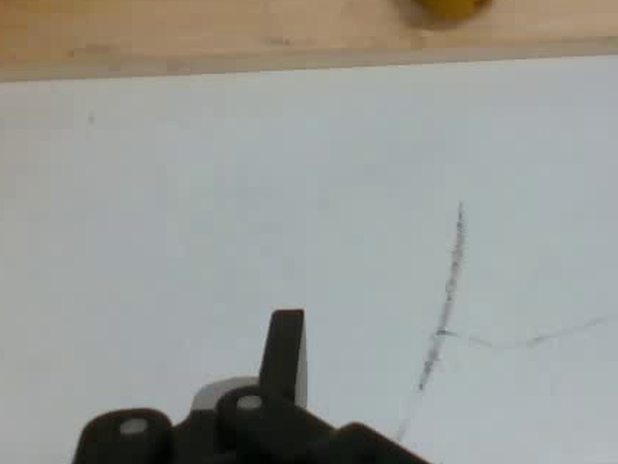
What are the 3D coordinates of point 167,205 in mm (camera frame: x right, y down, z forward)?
(-69, -13, 436)

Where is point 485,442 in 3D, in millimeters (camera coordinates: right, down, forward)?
(81, 97, 401)

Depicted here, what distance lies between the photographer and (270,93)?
0.46m

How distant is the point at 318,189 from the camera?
442 mm

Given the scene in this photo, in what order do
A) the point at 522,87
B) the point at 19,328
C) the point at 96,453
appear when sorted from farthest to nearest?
the point at 522,87 → the point at 19,328 → the point at 96,453

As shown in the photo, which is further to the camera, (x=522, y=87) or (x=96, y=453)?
(x=522, y=87)

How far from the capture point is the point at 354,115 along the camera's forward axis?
18.04 inches

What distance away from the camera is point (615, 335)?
42.1 cm

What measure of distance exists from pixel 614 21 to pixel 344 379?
0.25 metres

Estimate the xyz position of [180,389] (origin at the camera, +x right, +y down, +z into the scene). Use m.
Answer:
(-0.058, 0.072, 0.404)

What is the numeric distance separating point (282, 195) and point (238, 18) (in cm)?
10.1

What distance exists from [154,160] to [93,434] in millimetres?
325

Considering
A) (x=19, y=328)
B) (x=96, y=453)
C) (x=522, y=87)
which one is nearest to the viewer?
(x=96, y=453)

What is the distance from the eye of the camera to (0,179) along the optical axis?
437 mm

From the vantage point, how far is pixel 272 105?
45.8 centimetres

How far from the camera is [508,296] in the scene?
42.6 centimetres

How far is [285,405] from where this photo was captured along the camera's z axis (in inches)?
5.31

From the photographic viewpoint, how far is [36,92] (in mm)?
455

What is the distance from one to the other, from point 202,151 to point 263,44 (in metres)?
0.07

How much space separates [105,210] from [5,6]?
4.84 inches

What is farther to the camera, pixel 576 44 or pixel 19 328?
pixel 576 44

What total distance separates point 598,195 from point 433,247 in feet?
0.30

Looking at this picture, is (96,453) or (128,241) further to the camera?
(128,241)
